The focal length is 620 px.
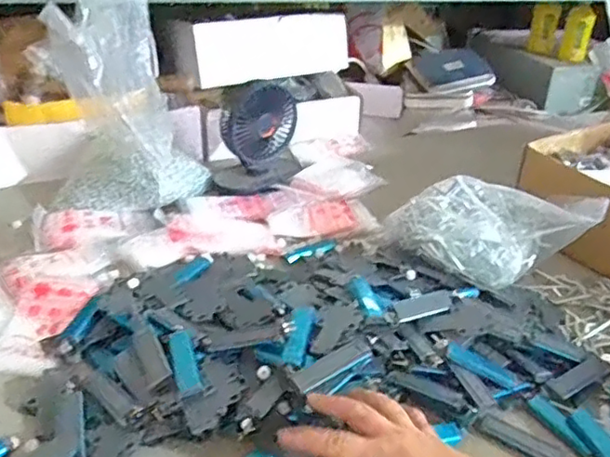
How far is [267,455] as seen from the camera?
51.9 centimetres

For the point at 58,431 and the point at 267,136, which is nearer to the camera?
the point at 58,431

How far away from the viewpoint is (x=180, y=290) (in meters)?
0.696

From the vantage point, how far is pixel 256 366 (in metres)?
0.567

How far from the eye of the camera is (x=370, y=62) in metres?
1.378

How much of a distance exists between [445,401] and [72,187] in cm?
57.9

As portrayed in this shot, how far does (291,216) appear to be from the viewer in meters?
0.830

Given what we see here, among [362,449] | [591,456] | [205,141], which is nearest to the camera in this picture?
[362,449]

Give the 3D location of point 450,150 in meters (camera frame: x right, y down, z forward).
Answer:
(0.310, -0.165, 1.292)

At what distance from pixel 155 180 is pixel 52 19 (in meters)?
0.225

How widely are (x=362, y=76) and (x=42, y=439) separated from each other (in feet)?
3.520

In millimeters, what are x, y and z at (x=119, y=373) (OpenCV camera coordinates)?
(-171, 135, 588)

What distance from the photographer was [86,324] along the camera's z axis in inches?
25.03

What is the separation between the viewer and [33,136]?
0.911m

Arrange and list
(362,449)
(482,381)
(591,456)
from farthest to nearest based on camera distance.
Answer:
(482,381) > (591,456) > (362,449)

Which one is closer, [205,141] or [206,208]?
[206,208]

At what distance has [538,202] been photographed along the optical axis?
736mm

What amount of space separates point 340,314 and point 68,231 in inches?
15.54

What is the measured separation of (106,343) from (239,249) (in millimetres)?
217

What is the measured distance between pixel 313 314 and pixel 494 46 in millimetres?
1291

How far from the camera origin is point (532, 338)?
623 mm

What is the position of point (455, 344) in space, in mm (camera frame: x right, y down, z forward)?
(149, 115, 596)

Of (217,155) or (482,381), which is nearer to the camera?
(482,381)
